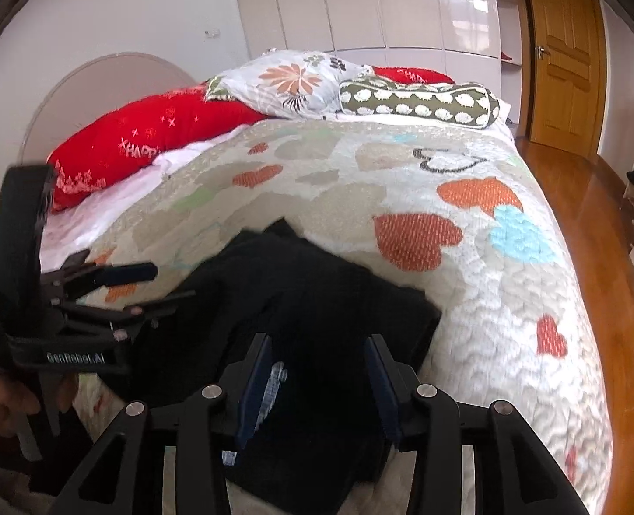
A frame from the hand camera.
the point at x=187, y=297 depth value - 0.154 m
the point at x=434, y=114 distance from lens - 0.546 m
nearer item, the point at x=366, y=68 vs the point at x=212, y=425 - the point at x=212, y=425
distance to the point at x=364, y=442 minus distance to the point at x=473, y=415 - 0.056 m
